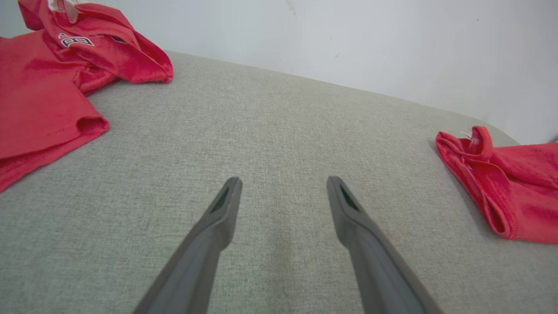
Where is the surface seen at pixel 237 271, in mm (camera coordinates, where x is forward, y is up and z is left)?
(120, -68, 23)

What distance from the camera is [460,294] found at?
13.9 cm

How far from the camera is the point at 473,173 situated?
217 millimetres

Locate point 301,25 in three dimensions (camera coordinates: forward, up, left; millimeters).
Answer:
(551, 325, -62)

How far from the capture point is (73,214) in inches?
4.69

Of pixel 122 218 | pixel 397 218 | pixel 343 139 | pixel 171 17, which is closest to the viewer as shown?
pixel 122 218

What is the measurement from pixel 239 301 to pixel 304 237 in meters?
0.054

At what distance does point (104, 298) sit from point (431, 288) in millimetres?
191

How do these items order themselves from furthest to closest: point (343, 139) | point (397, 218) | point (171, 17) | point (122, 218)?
point (171, 17) → point (343, 139) → point (397, 218) → point (122, 218)

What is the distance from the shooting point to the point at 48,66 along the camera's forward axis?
177 mm

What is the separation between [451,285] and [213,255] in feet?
0.553

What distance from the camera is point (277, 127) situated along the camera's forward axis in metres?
0.218

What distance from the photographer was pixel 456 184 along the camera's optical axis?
0.220m

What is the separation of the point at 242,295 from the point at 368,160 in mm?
164

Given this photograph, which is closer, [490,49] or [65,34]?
[65,34]

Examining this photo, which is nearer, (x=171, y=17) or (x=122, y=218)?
(x=122, y=218)

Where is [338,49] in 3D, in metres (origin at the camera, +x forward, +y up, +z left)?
(0.590, 0.283, -0.169)

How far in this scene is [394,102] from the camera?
0.353 metres

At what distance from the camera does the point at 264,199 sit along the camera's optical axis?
0.155m

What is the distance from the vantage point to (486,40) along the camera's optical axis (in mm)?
595

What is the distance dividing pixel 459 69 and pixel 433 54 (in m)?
0.117

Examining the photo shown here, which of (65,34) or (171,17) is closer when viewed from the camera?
(65,34)

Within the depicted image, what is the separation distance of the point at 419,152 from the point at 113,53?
341mm
